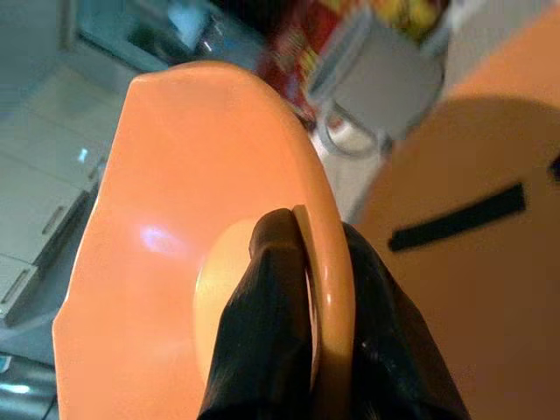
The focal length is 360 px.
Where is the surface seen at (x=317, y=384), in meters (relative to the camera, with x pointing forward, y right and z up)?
(0.058, 0.006, -0.029)

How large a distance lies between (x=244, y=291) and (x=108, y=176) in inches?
6.13

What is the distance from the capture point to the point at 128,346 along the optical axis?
0.189 m

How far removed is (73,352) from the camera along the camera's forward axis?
0.635ft

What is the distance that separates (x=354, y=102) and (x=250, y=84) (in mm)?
197

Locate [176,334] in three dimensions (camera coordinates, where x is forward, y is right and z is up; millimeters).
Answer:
(182, -54, -67)

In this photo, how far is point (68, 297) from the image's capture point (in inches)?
7.81

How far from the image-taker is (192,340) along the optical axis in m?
0.178

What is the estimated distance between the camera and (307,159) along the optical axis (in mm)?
73

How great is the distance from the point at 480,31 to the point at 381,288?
274 mm

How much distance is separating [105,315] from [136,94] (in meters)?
0.120

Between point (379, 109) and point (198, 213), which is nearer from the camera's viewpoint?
point (198, 213)

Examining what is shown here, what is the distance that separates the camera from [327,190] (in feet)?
0.236

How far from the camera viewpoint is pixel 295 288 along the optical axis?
0.199 feet

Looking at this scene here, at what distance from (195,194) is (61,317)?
10.9 centimetres

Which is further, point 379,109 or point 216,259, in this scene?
point 379,109

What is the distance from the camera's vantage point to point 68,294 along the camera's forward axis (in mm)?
198

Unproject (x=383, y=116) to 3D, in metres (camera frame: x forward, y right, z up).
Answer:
(0.278, 0.082, 0.070)

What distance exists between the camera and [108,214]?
0.643ft

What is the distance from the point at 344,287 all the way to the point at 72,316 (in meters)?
0.192

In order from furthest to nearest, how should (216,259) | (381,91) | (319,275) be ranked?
(381,91), (216,259), (319,275)

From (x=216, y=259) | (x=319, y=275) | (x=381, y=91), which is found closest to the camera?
(x=319, y=275)

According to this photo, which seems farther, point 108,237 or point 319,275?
point 108,237
